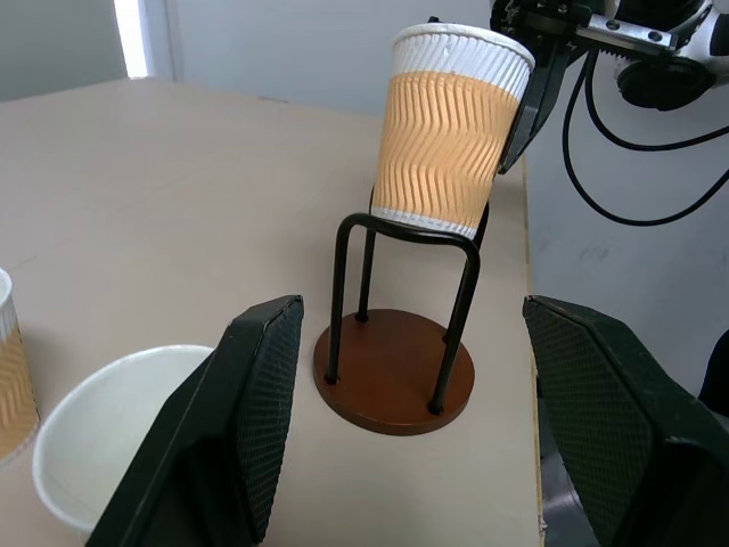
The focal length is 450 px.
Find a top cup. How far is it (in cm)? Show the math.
Location: (459, 80)
Edges: (424, 227), (470, 27)
Apparent span = √((470 - 424)² + (227 - 27)²) = 205 px
True span ≈ 8.7 cm
Depth = focal length × true span / apparent span = 450 × 8.7 / 205 = 19.1 cm
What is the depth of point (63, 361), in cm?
26.7
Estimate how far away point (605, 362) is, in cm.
7.0
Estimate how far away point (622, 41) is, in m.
0.250
